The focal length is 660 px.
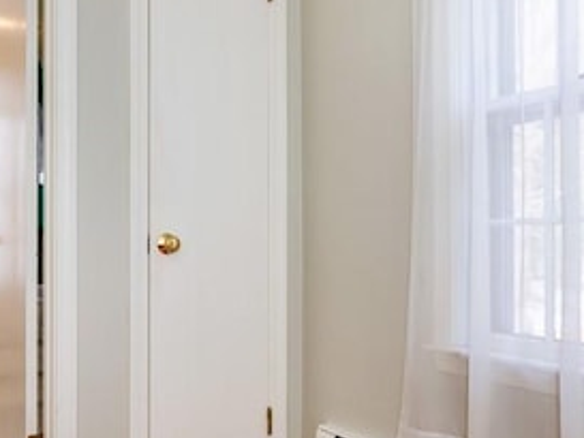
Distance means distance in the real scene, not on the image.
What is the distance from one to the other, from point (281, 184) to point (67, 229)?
84cm

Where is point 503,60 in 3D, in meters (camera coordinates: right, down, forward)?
(0.58, -0.44, 1.88)

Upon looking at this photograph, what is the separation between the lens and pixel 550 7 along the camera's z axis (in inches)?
68.6

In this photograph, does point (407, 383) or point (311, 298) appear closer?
point (407, 383)

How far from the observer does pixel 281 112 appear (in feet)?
8.38

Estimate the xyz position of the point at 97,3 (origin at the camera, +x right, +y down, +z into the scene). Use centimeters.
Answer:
(-65, -72, 217)

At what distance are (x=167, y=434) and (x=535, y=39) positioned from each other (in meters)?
1.71

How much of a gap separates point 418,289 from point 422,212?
233 mm

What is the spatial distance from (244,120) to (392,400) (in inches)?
44.6

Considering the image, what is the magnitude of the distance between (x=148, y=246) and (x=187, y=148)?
14.9 inches

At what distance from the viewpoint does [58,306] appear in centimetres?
207

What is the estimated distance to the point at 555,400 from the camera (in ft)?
5.56

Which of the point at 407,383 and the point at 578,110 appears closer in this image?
the point at 578,110

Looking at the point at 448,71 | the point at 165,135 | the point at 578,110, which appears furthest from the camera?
the point at 165,135

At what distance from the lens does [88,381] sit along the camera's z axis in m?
2.12

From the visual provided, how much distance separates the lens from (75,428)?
209 centimetres

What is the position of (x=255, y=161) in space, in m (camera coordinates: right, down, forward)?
(-0.14, -0.22, 2.50)

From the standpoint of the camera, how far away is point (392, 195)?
2206mm

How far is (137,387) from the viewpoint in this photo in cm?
221

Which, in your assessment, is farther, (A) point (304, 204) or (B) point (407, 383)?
(A) point (304, 204)

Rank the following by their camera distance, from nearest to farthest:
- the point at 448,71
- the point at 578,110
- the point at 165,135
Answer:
the point at 578,110 → the point at 448,71 → the point at 165,135

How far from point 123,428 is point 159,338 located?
0.32 meters

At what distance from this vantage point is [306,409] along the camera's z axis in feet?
8.46
